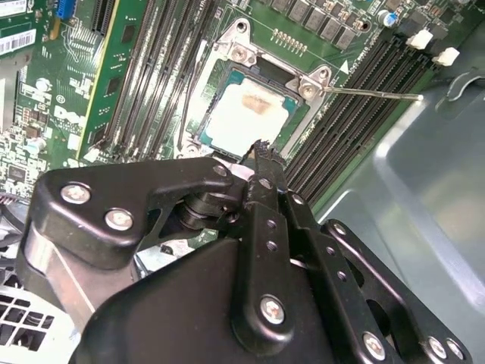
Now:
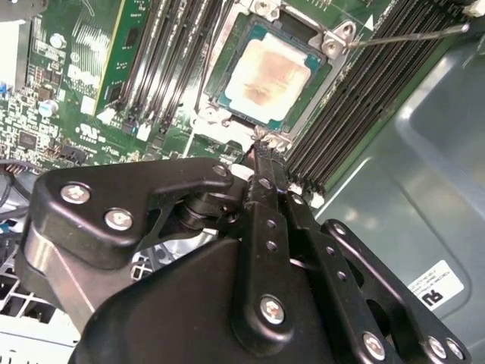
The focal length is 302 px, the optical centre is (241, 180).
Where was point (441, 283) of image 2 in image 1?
hidden
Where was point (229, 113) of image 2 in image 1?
[211, 149]
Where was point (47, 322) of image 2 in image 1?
[36, 350]
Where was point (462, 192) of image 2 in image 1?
[428, 238]
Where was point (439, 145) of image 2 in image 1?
[411, 187]
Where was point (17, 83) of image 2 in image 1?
[5, 122]
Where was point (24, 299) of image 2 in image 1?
[14, 327]
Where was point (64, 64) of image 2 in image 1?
[50, 105]
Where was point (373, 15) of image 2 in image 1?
[347, 60]
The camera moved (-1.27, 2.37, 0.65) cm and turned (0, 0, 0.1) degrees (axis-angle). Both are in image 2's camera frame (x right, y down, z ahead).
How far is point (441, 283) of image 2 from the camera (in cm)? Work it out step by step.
In image 1: hidden, so can't triangulate
Depth ≈ 13.8 cm
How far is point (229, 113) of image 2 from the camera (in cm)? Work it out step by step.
In image 1: (211, 149)
Lens distortion: small
Corrected for the turn = (211, 149) rotated by (0, 0, -0.1) degrees = (211, 149)
Shift in y = 149 - 113 = 36 px
Pixels from centre = 149 - 180 = -31 px
Depth = (focal length * move down - pixels from centre * move ahead) / shift = (302 * 2.37 - (-31) * 0.65) / 36 = (715.74 - (-20.15)) / 36 = 735.89 / 36 = 20.4 cm
